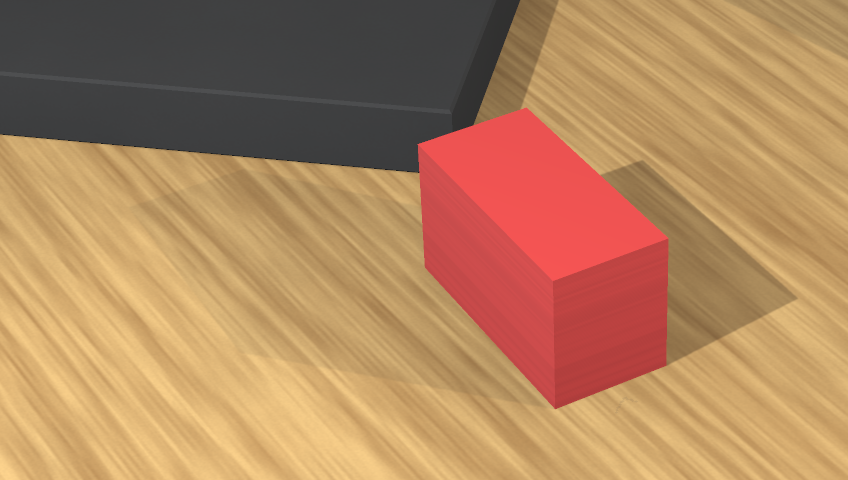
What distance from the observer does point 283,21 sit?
0.64 meters

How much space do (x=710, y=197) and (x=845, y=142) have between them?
44 mm

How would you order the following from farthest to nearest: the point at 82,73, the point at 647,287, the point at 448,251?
the point at 82,73
the point at 448,251
the point at 647,287

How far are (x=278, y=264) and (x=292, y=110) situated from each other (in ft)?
0.16

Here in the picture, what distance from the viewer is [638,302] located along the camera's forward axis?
1.753ft

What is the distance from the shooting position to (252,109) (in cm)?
61.7

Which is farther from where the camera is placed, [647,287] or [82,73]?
[82,73]

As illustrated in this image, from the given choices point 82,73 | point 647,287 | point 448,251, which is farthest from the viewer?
point 82,73

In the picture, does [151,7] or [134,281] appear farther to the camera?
[151,7]

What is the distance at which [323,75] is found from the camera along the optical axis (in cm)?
62.0

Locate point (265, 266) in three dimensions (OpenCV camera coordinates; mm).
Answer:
(-39, 7, 588)

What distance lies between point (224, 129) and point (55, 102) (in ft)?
0.15

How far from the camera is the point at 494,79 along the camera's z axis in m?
0.65

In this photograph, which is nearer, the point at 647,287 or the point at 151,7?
the point at 647,287

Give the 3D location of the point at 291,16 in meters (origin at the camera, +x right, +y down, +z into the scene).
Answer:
(-0.036, -0.061, 0.645)

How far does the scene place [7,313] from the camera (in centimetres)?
57.8

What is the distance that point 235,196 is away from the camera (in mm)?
613

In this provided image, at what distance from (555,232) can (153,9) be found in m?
0.17

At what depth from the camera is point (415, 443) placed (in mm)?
532

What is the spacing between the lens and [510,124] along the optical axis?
0.57 meters

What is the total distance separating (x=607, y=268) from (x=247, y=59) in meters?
0.15

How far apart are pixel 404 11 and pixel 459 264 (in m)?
0.11

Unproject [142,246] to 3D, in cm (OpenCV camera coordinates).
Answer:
(-7.1, 0.2, 59.8)
